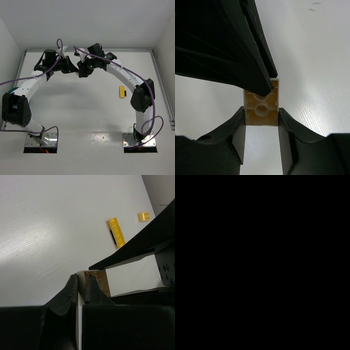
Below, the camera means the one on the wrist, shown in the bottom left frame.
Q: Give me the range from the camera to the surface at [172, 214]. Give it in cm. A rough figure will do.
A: Approx. 10cm.
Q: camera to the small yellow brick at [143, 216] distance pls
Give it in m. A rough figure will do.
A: Approx. 0.59m.
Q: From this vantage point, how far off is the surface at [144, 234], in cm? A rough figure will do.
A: Approx. 13cm.
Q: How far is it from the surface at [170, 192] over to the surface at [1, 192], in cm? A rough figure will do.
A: Approx. 66cm.
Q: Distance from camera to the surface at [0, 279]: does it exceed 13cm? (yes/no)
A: Yes.
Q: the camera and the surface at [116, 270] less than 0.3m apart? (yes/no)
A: No.
